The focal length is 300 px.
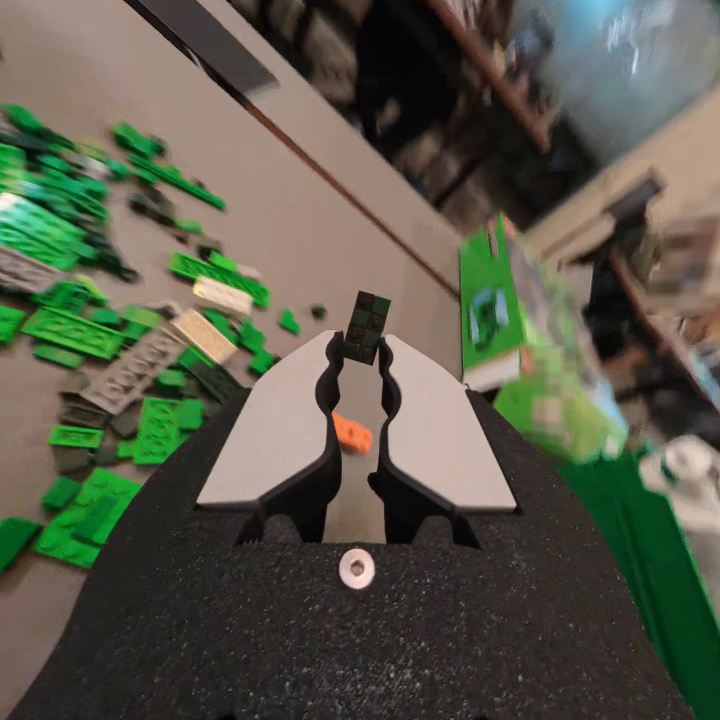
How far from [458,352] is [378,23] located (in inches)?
61.48

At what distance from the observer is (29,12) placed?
0.699ft

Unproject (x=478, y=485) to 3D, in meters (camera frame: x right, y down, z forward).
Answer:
(0.026, 0.028, 0.067)

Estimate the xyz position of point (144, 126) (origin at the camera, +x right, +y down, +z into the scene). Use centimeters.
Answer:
(-16.4, -17.8, 23.1)

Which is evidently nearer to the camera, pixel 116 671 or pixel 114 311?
pixel 116 671

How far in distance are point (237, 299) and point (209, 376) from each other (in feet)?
0.19

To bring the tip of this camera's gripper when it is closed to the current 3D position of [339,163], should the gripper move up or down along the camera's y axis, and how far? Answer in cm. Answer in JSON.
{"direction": "up", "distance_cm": 24.1}

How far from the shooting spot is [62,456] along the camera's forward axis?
12.6 cm

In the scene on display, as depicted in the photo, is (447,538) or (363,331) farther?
(363,331)

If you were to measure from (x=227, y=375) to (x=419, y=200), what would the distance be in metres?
0.45

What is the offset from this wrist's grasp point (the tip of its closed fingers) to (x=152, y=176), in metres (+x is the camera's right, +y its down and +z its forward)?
(-0.143, -0.117, 0.064)

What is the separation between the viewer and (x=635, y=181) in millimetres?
3046

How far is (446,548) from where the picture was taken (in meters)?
0.05

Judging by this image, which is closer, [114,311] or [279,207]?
[114,311]

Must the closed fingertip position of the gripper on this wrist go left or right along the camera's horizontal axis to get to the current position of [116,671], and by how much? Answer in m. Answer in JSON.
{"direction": "left", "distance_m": 0.032}

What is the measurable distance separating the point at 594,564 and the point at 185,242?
25.4 cm

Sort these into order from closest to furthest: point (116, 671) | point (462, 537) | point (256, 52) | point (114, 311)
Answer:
point (116, 671) → point (462, 537) → point (114, 311) → point (256, 52)

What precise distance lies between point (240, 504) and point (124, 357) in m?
0.13

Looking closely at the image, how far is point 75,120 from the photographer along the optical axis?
200 millimetres

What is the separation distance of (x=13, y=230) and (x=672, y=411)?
4.41 metres

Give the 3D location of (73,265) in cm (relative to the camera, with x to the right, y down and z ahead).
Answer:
(-15.6, -5.1, 16.4)

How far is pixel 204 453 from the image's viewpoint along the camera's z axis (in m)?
0.07

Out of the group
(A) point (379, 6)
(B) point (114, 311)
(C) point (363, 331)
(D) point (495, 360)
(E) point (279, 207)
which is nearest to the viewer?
(C) point (363, 331)

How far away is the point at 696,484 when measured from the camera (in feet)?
0.63

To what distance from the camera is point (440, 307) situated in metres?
0.39

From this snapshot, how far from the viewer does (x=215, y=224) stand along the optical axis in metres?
0.23

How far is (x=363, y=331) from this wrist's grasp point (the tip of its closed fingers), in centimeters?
0.5
